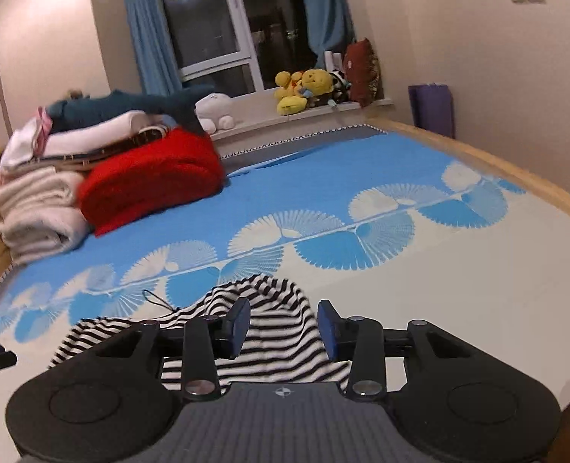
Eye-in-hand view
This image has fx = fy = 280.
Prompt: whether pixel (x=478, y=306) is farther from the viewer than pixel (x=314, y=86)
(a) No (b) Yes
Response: (a) No

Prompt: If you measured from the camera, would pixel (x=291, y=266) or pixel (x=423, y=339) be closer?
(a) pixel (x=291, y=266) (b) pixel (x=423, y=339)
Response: (b) pixel (x=423, y=339)

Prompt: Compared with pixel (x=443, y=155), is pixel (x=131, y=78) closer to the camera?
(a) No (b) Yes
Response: (a) No

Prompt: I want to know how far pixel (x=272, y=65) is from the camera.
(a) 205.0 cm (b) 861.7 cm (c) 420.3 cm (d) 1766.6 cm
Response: (a) 205.0 cm

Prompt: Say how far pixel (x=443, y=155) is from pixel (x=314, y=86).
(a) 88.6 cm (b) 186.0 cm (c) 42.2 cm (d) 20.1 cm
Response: (a) 88.6 cm

